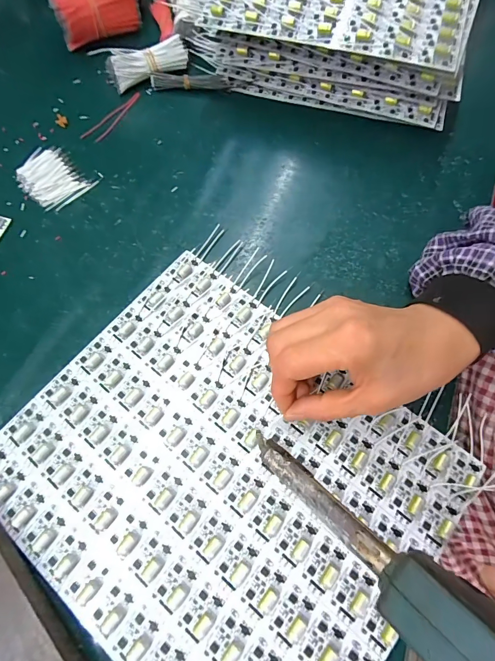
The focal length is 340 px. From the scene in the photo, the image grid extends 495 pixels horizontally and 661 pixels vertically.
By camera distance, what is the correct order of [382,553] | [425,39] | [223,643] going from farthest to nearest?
[425,39] → [223,643] → [382,553]

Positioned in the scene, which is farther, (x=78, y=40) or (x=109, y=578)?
(x=78, y=40)

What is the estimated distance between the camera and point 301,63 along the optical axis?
1.132 ft

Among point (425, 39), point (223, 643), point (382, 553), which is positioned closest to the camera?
point (382, 553)

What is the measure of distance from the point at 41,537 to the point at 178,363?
147 millimetres

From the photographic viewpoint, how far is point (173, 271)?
0.302m

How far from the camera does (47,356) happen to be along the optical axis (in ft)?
0.899

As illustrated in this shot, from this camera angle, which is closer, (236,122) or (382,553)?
(382,553)

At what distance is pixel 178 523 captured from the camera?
22.9 cm

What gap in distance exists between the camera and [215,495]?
0.773 feet

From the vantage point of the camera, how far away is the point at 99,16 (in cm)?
38.6

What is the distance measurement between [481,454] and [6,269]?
1.432 feet

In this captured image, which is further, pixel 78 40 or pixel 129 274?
pixel 78 40

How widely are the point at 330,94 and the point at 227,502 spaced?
1.315 ft

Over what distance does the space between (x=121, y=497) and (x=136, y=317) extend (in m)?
0.136

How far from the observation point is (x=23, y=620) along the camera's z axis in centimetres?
20.0

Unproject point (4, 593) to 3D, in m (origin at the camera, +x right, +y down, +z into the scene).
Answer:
(-0.147, 0.159, 0.205)

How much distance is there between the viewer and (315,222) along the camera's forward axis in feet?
1.047

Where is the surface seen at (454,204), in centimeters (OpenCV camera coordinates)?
(19.5, -11.8, 31.9)

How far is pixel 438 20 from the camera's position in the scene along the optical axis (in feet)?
1.014

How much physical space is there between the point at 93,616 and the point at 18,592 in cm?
4.8

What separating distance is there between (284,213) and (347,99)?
15.1 cm

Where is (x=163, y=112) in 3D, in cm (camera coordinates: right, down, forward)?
(-9.2, -23.9, 37.2)
